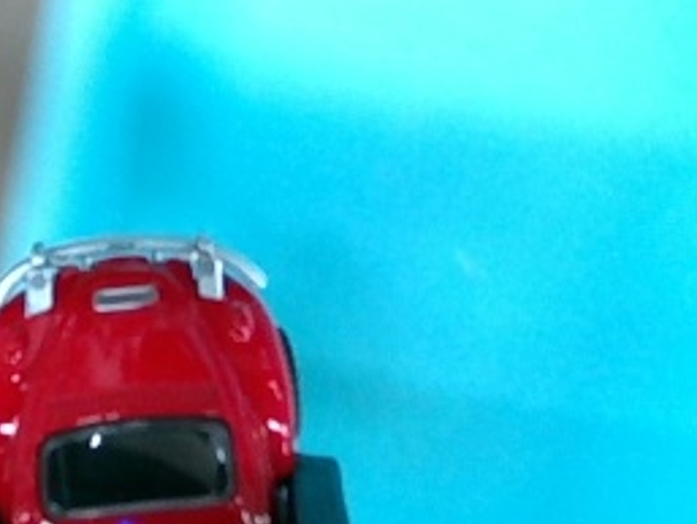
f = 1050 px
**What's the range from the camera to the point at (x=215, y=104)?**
About 30.6 centimetres from the camera.

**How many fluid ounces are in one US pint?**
There are 16 US fluid ounces in one US pint.

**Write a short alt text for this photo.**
A shiny red toy car sits at the lower left on a bright blue surface.

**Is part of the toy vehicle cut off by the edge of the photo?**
Yes, the toy vehicle runs off the edge of the photo.

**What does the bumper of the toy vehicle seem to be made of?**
Silvery metal or metallic-coated plastic

